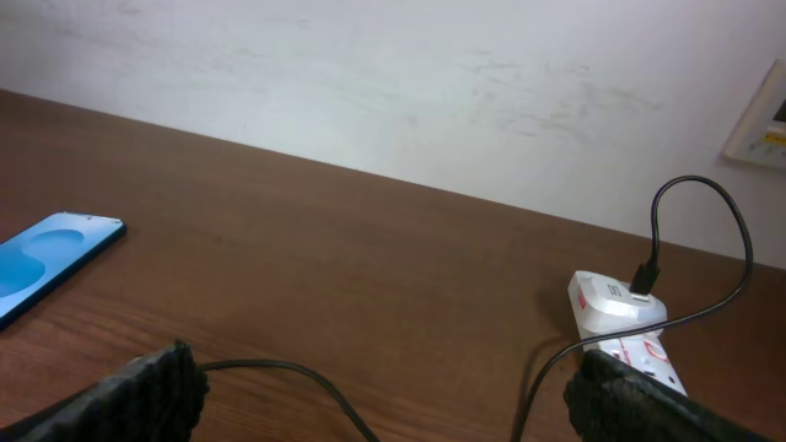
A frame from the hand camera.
Relative to the jaws, the side-to-side position of the phone is 30.8 cm left.
To be level with the phone, the gripper must still advance 23.2 cm.
